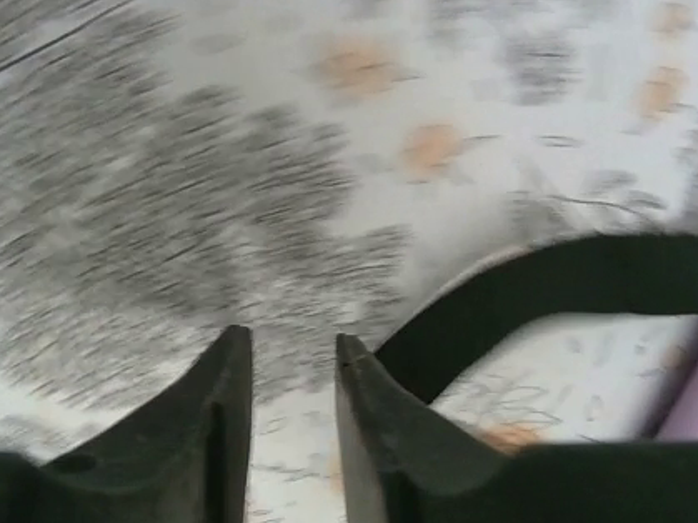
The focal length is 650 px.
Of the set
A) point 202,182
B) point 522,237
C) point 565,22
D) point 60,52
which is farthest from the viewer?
point 522,237

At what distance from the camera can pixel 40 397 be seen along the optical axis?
0.143m

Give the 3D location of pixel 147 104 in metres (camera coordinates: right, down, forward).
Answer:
(-0.040, -0.031, 0.126)

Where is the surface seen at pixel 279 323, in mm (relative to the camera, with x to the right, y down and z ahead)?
(-18, 15, 161)

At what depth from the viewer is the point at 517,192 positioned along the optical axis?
0.175m

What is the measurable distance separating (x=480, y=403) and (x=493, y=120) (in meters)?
0.089

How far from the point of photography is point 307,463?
186mm

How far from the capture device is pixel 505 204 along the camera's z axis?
17.5cm

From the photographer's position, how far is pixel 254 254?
0.493 feet

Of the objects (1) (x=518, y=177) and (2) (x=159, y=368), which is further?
(1) (x=518, y=177)

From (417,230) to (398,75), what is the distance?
4.0cm

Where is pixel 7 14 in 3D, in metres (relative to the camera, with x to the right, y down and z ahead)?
(-0.060, -0.044, 0.109)

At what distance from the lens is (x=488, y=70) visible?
6.13 inches

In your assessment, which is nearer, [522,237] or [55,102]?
[55,102]

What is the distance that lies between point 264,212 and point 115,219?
0.033 m

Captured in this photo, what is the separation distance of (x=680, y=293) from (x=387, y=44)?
5.19 inches

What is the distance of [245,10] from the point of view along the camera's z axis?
12.7cm

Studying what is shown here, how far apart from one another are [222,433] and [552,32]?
122mm

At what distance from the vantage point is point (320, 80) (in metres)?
0.139

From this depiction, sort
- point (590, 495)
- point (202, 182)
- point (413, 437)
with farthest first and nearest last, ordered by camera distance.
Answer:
1. point (202, 182)
2. point (413, 437)
3. point (590, 495)

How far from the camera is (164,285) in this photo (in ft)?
0.472

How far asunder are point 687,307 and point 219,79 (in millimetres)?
166

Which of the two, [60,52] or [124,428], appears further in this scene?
[60,52]
